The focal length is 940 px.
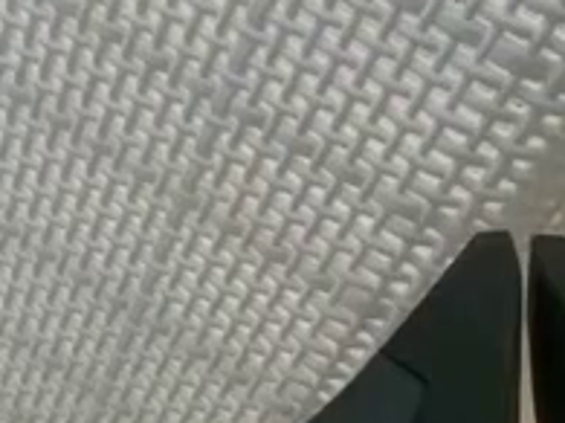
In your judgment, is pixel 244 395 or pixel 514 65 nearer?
pixel 514 65

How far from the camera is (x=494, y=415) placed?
0.065 m

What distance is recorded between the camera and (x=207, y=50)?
0.131 meters

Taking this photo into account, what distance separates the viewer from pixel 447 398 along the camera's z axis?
0.067 metres

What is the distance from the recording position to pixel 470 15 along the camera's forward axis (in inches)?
4.38

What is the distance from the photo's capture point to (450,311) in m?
0.083

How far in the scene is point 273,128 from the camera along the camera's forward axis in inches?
5.22

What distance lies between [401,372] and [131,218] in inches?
3.43

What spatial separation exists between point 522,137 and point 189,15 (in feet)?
0.158

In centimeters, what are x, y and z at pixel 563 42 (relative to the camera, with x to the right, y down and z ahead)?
(3.4, -2.0, 10.8)

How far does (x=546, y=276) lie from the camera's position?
0.090 metres

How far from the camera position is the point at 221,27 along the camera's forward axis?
0.128m

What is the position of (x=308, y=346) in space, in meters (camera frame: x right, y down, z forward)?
(0.005, 0.021, 0.149)

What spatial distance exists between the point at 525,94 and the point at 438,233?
25mm

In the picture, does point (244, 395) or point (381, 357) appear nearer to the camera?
point (381, 357)

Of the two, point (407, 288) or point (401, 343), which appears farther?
point (407, 288)

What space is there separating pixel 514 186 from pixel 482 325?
48 mm

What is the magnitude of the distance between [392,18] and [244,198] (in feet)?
0.125

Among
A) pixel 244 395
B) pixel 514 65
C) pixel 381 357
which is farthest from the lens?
pixel 244 395

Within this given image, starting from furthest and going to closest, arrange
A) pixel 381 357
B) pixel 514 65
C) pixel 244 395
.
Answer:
1. pixel 244 395
2. pixel 514 65
3. pixel 381 357

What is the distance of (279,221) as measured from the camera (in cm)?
14.0

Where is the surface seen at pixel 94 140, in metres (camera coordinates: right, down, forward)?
(-0.028, -0.011, 0.148)
